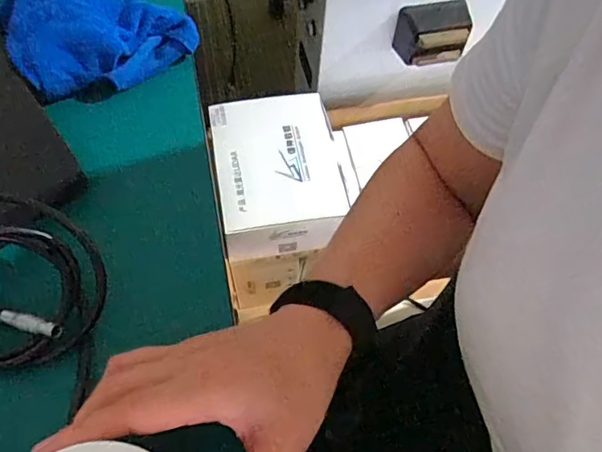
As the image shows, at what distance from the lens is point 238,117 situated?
36.71 inches

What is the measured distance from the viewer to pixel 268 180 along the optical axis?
2.878 feet

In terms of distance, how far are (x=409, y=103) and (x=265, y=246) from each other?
0.448 m

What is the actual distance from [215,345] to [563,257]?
0.175 meters

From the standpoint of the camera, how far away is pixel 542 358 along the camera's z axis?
254 millimetres

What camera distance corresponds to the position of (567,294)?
0.239 metres

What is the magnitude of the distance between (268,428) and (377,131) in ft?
2.961

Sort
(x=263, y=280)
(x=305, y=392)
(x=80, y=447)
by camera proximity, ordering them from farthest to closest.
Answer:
(x=263, y=280), (x=305, y=392), (x=80, y=447)

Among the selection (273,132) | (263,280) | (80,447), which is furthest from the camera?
(263,280)

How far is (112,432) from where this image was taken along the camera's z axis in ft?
0.802

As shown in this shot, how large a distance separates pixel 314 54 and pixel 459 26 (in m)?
0.259

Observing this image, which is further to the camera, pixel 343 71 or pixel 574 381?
pixel 343 71

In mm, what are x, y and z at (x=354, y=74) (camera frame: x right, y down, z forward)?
(100, -290, 1017)

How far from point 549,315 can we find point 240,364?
15.0cm

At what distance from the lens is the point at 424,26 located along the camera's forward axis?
0.919 meters

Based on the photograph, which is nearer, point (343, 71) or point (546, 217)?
point (546, 217)

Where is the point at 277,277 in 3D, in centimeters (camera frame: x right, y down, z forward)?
(-4.6, 9.9, 102.3)

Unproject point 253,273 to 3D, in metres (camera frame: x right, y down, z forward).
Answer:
(-0.092, 0.092, 1.012)

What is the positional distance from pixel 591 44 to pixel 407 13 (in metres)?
0.743

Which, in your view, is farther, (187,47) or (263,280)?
(263,280)

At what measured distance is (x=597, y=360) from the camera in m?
0.226

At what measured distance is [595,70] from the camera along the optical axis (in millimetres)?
228

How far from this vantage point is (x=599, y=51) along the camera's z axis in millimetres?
226
